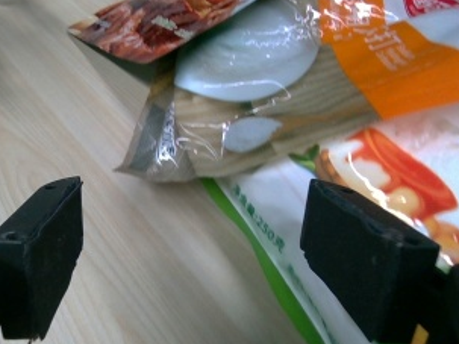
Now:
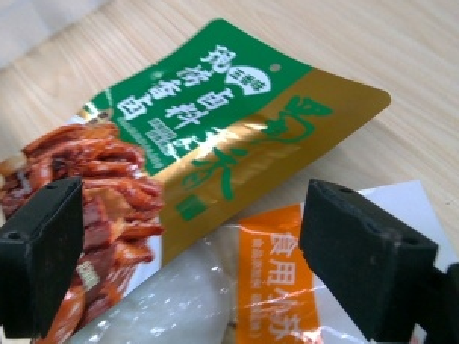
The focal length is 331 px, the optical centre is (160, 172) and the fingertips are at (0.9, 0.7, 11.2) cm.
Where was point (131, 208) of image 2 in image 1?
[211, 4]
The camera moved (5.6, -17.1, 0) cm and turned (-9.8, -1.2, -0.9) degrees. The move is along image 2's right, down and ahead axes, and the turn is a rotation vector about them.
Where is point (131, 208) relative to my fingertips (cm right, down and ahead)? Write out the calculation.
In image 1: (211, 4)
Lens distortion: small
Corrected for the turn = (211, 4) rotated by (9.8, 1.2, 0.9) degrees = (228, -75)
Parallax in y = -75 − 208 = -283 px
Pixels from centre = -75 − 172 = -247 px
Depth = (focal length × move down − pixels from centre × move ahead) / parallax = (331 × (-17.1) − (-247) × 0) / (-283) = (-5660.1 − 0) / (-283) = -5660.1 / (-283) = 20.0 cm
Right of the camera = (x − centre x) × depth / focal length = (131 − 160) × 20.0 / 331 = -1.8 cm
Down from the camera = (y − centre y) × depth / focal length = (208 − 172) × 20.0 / 331 = 2.2 cm
From the fingertips = (right, down, depth) − fingertips = (-1.8, 2.2, 20.0) − (0.9, 0.7, 11.2) = (-2.7, 1.5, 8.8) cm
Is that point where the fingertips would close? no
